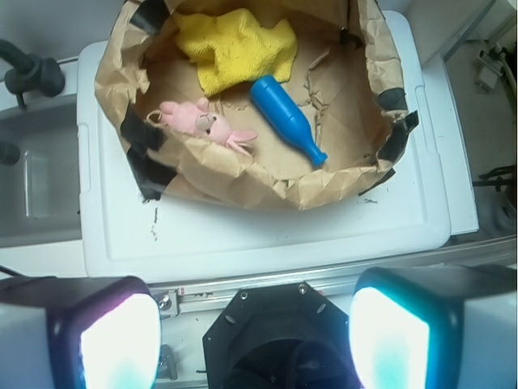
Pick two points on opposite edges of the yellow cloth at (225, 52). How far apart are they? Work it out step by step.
Real span ~ 12.1 cm
Edge pixels: (186, 55), (296, 47)
Apparent span = sqrt((296 - 186)**2 + (55 - 47)**2) = 110 px
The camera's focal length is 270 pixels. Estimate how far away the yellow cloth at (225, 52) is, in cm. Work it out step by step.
Depth = focal length * real span / apparent span = 270 * 12.1 / 110 = 29.7 cm
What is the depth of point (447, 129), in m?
0.322
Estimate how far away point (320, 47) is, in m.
0.302
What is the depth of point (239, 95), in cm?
30.3
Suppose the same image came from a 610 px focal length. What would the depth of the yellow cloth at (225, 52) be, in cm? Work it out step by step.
Depth = focal length * real span / apparent span = 610 * 12.1 / 110 = 67.1 cm
